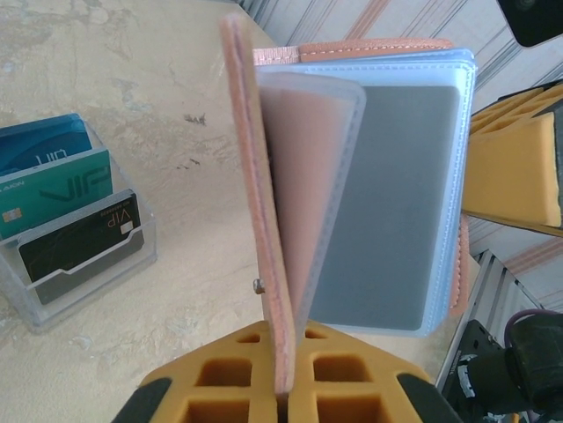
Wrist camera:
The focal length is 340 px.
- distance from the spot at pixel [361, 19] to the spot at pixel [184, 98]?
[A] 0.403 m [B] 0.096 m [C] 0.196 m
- [A] 0.403 m
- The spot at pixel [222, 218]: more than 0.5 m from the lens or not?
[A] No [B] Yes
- [A] No
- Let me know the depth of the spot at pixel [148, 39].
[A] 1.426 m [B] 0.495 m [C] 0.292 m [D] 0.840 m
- [B] 0.495 m
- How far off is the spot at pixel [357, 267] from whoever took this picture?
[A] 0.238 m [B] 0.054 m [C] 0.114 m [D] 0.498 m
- [C] 0.114 m
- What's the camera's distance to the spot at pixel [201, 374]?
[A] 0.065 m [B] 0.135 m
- [A] 0.065 m
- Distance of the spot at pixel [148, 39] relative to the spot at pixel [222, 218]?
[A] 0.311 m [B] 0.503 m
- [A] 0.311 m
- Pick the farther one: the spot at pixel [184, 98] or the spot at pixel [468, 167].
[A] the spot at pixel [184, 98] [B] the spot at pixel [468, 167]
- [A] the spot at pixel [184, 98]
